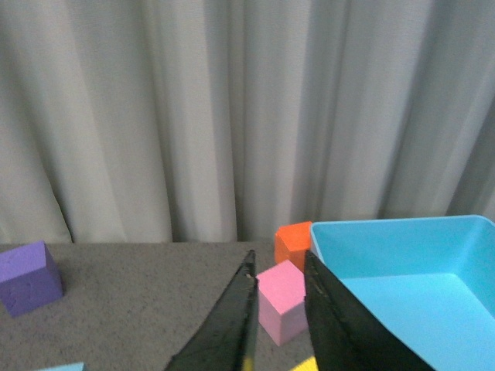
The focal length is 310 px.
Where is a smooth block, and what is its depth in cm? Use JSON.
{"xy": [29, 276], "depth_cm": 38.1}
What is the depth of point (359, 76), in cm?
43.6
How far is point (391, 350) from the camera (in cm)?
6.1
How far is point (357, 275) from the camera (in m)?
0.445
